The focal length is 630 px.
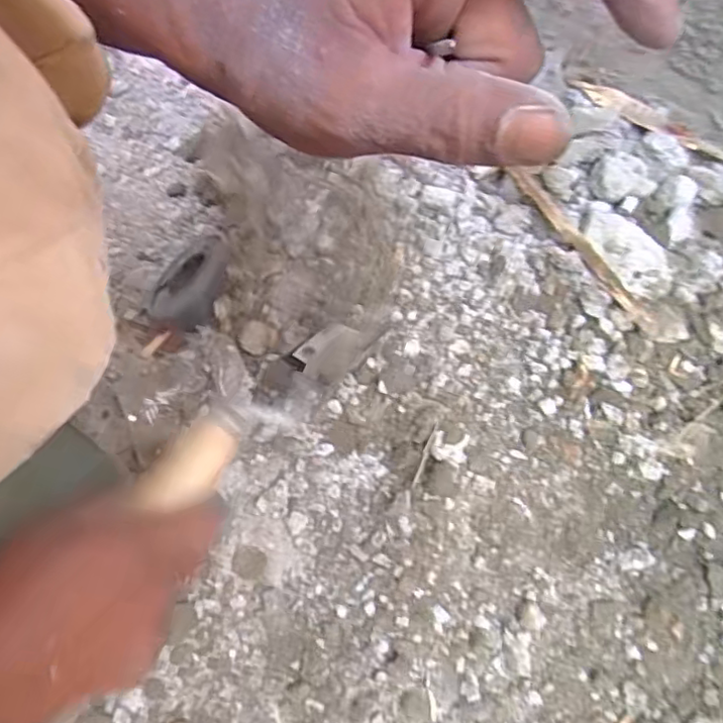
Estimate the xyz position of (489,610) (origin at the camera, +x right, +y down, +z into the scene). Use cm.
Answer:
(9.1, 17.6, 44.5)

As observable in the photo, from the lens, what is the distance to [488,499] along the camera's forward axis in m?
0.468

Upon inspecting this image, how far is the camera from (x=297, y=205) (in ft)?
1.811

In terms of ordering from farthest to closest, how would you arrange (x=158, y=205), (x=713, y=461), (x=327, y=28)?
(x=158, y=205) → (x=713, y=461) → (x=327, y=28)

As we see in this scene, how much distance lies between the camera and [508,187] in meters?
0.554

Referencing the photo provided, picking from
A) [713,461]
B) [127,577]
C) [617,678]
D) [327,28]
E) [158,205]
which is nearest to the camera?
[327,28]

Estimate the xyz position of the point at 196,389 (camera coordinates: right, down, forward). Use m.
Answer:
(-0.120, 0.020, 0.458)

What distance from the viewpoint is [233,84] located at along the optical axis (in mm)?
202

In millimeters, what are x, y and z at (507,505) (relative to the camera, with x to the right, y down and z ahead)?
(109, 107, 468)

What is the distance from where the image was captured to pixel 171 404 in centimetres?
44.8

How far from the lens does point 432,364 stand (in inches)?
19.88

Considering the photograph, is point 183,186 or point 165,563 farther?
point 183,186

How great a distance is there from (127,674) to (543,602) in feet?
0.937

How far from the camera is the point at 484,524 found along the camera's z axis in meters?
0.463

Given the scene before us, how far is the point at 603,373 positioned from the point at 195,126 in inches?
17.42

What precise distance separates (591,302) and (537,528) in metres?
0.187

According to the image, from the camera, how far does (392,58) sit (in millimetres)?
174

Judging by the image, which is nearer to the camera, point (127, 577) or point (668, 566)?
point (127, 577)

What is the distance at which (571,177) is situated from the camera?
0.563 meters

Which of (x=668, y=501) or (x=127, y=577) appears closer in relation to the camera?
(x=127, y=577)

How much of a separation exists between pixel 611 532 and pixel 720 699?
0.121 meters

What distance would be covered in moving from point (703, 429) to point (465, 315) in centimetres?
20.1

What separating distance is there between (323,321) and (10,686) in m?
0.311
